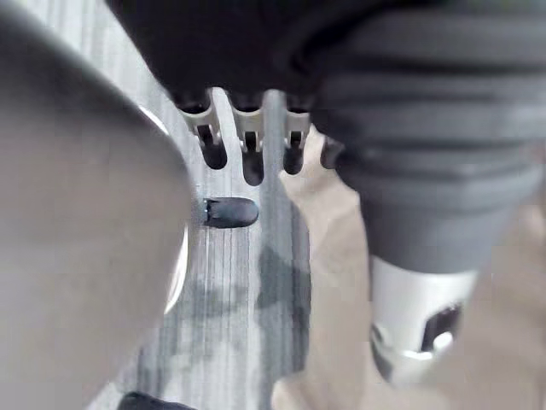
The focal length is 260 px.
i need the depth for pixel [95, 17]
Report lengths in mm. 590 mm
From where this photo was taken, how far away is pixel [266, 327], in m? 0.598 m
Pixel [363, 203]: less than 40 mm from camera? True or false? false
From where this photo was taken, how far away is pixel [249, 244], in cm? 60.8 cm
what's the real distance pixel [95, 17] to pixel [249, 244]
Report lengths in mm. 633 mm
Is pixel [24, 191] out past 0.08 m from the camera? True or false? true
